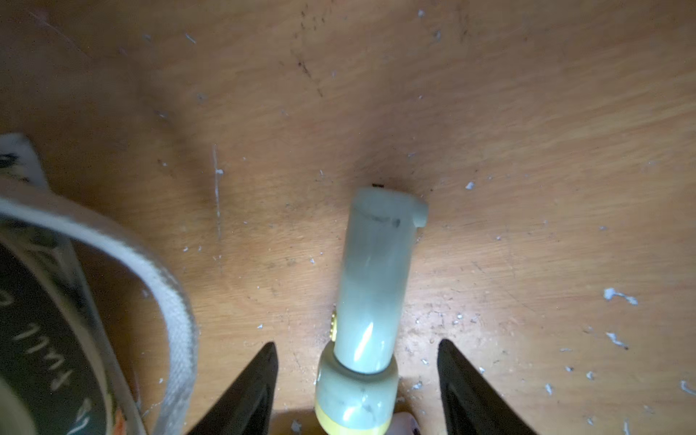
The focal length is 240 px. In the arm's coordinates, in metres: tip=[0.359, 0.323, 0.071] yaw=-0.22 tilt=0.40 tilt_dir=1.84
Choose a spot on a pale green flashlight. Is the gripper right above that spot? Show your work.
Pale green flashlight: pixel (370, 287)
Where the gripper would land: (368, 322)
Offset right in the image ~ 0.000 m
Offset up in the image ~ 0.016 m
Image right, in the arm's axes = (cos(yaw), sin(yaw)) = (cos(-0.22), sin(-0.22)) = (0.976, -0.218)
Image up, in the arm's axes = (-sin(yaw), cos(yaw)) = (0.218, 0.976)
Move = offset right * image right + offset up * image up = 0.000 * (0.976, -0.218) + 0.016 * (0.218, 0.976) = (0.003, 0.016) m
New position = tip + move = (0.359, 0.323) + (0.003, 0.016) = (0.362, 0.339) m
Length of the move = sqrt(0.003**2 + 0.016**2) = 0.016 m
Lined up (within 0.02 m)? 0.016 < 0.02, so yes
